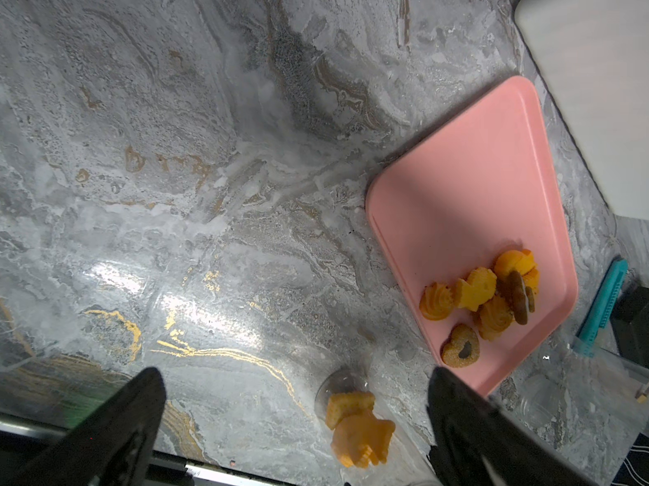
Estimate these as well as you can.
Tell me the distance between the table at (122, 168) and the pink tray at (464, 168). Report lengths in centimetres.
Roughly 30.6cm.

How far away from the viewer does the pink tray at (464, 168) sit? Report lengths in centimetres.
Roughly 29.5cm.

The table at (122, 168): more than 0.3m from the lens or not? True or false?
false

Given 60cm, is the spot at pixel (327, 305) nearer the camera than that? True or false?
true

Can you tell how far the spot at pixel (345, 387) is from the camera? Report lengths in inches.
It's 11.7in away.

